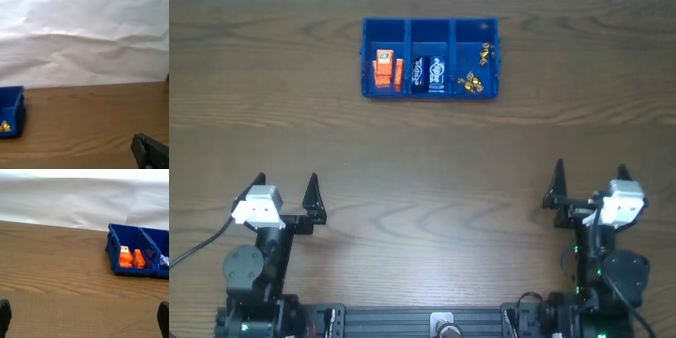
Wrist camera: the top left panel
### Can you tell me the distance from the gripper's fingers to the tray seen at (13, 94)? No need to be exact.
0.45 metres.

